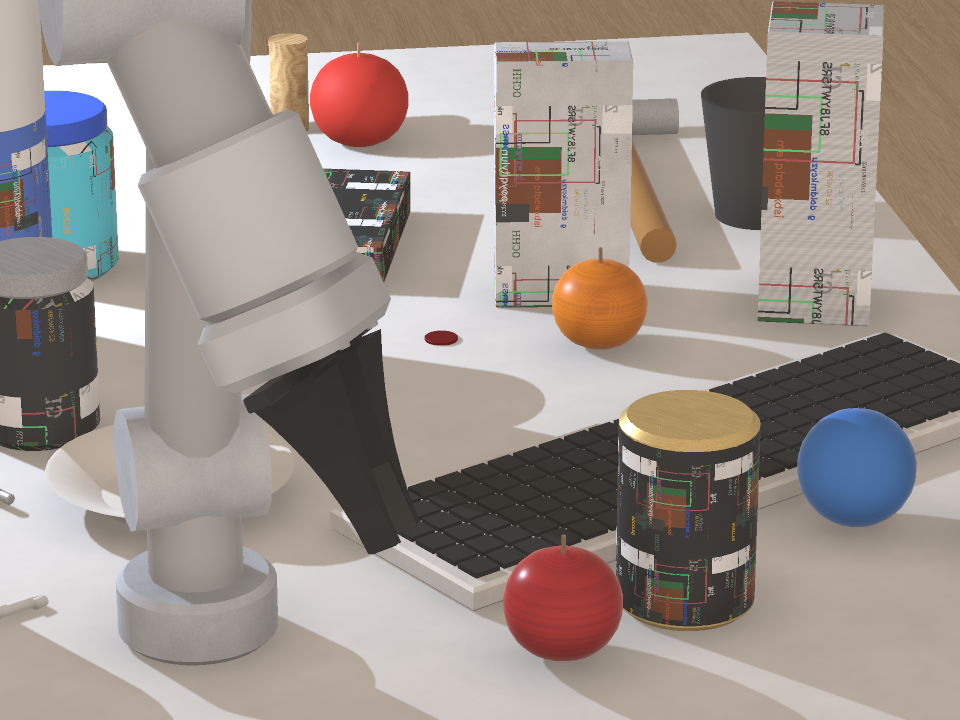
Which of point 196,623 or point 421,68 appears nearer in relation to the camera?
point 196,623

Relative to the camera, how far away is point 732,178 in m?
2.260

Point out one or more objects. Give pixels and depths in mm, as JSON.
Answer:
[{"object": "can", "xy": [687, 509], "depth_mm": 1678}]

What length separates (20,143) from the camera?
6.549 ft

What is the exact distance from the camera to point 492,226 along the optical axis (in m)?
2.280

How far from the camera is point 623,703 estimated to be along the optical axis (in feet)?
5.368

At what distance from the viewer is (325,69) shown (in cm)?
241.9

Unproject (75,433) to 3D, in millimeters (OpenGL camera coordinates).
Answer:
(-239, -44, -1924)

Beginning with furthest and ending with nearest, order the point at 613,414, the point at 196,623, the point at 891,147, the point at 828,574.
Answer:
the point at 891,147 > the point at 613,414 > the point at 828,574 > the point at 196,623

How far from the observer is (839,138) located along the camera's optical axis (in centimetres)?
205.9

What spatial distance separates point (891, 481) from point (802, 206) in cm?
33.2

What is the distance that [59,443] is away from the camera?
1.920 metres

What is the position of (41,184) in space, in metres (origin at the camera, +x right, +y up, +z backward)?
(-0.273, 0.109, -2.023)

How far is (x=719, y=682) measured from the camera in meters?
1.657

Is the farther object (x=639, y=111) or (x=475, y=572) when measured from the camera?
(x=639, y=111)

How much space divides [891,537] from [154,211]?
27.43 inches

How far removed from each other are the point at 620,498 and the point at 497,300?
44.7 cm

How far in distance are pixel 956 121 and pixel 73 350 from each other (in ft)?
11.693
